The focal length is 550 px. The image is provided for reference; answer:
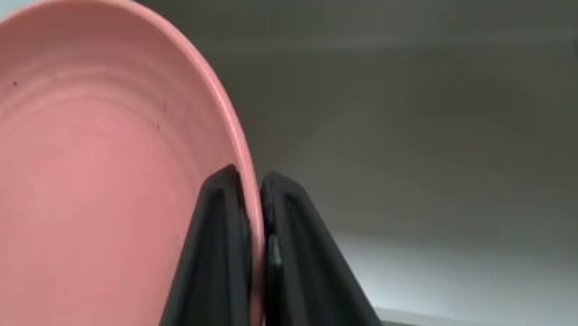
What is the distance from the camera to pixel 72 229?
151 mm

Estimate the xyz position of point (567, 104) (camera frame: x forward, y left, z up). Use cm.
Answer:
(65.8, -30.5, 6.3)

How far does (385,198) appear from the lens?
56.2cm

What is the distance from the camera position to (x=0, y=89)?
161 mm

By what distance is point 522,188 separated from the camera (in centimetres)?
55.4

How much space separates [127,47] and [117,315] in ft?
0.235

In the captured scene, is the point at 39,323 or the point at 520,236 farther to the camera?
the point at 520,236

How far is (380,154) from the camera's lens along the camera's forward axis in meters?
0.624

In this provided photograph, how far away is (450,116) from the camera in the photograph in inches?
26.23

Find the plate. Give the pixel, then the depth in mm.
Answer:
[32,251], 155 mm

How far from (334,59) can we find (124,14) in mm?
674

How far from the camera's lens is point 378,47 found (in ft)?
2.623

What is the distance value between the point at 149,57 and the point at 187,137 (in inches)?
0.97

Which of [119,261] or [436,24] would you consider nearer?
[119,261]

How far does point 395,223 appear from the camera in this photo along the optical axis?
1.743 ft

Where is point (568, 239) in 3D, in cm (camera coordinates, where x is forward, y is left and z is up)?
(49.2, -23.4, -6.6)

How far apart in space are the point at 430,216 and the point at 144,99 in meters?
0.432

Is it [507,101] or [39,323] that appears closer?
[39,323]
